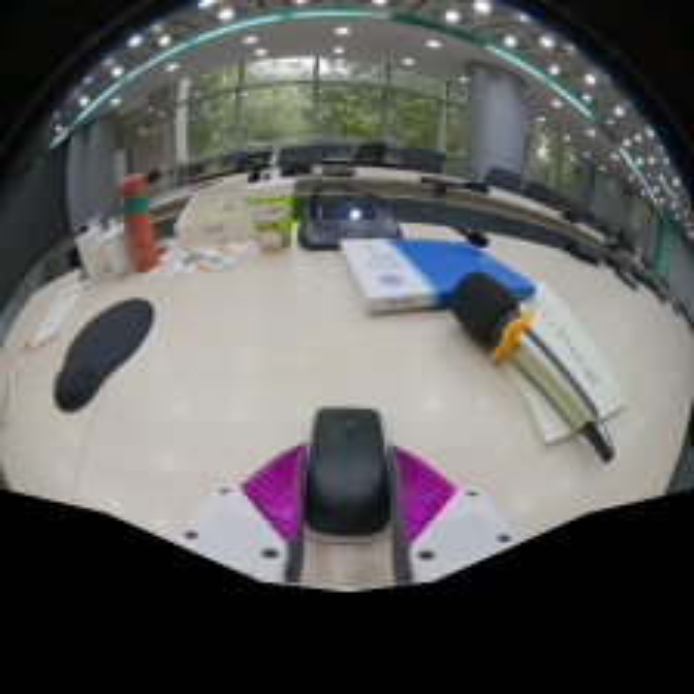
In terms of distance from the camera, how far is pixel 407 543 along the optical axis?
0.07m

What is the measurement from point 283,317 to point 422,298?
0.17 metres

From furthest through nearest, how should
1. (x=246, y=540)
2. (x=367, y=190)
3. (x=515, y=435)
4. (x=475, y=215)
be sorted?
(x=475, y=215) → (x=367, y=190) → (x=515, y=435) → (x=246, y=540)

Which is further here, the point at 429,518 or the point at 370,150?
the point at 370,150

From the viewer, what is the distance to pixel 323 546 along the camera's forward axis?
14.3cm

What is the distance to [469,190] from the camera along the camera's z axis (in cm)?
142.1

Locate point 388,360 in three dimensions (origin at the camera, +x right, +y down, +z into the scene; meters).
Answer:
(0.043, 0.015, 0.278)

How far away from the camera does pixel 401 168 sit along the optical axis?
102.20 inches

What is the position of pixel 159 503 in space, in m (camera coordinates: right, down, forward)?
(-0.150, 0.126, 0.146)

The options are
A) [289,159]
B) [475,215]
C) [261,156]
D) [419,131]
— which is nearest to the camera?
[289,159]

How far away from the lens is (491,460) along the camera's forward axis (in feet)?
0.63

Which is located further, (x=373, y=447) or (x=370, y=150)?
(x=370, y=150)

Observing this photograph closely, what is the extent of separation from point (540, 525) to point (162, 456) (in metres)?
0.33

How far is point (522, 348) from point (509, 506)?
158 mm

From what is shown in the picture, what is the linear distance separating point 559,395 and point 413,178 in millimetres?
1760

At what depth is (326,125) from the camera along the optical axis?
352.7 centimetres

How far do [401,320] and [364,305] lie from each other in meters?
0.05

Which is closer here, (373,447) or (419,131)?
(373,447)

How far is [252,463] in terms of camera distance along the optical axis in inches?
7.41

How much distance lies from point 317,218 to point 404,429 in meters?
0.45

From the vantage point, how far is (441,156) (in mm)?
2328

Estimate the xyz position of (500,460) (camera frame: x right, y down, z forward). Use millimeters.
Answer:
(131, 98, 191)

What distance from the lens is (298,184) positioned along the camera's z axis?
1377 mm
